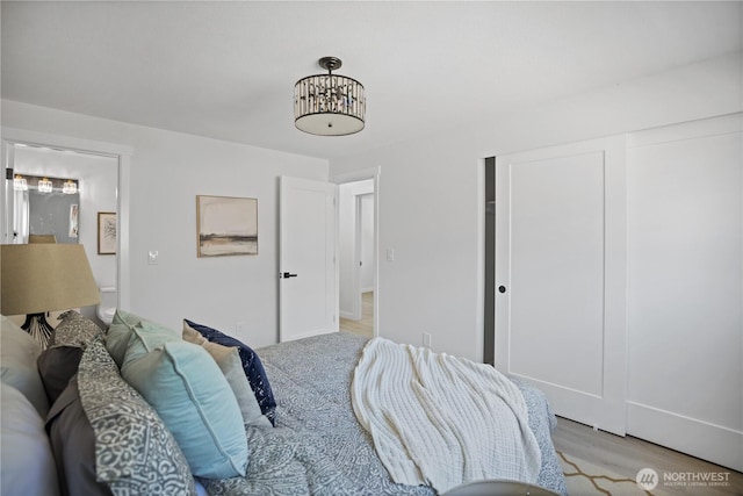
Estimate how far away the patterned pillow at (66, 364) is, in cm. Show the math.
Opposite edges: (101, 327), (47, 402)
Actual span ≈ 28.7 cm
Span in pixels = sqrt((101 - 47)^2 + (402 - 327)^2) = 92 px
Focal length ≈ 360 px
Depth = focal length * actual span / span in pixels = 360 * 28.7 / 92 = 112.3 cm
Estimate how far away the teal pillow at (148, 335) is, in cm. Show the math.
Opposite edges: (116, 363), (179, 333)
Actual span ≈ 26.2 cm
Span in pixels = sqrt((179 - 116)^2 + (363 - 333)^2) = 70 px
Depth = focal length * actual span / span in pixels = 360 * 26.2 / 70 = 134.7 cm
